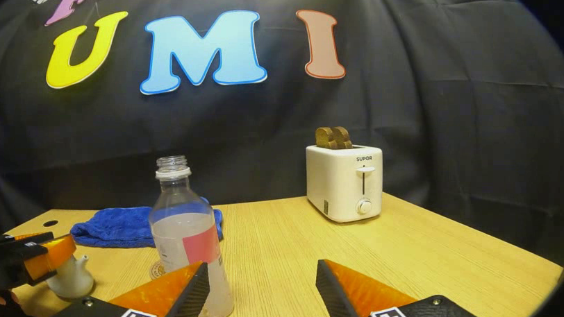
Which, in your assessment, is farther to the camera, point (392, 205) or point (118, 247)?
point (392, 205)

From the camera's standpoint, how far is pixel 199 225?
0.157 meters

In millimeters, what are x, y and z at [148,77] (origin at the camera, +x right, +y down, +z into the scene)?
(-361, -264, 494)

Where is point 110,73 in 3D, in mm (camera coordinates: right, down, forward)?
(-491, -296, 458)

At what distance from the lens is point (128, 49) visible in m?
0.462

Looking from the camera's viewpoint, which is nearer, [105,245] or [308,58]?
[105,245]

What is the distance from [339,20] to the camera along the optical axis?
2.052 feet

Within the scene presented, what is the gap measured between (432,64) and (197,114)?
799 mm

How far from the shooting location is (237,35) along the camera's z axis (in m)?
0.544

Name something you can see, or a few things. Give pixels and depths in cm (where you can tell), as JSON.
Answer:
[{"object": "teapot", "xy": [71, 277]}, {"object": "bottle", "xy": [187, 234], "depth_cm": 14.9}]

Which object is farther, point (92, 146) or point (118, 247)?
point (92, 146)

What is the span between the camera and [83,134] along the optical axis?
1.497ft

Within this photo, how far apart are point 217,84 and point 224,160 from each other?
23.3 centimetres

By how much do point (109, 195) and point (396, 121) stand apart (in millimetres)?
955

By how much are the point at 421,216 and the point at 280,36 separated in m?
0.660

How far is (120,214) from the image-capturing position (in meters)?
0.407

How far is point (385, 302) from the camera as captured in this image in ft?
0.252

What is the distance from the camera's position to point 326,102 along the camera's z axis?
62.4 centimetres
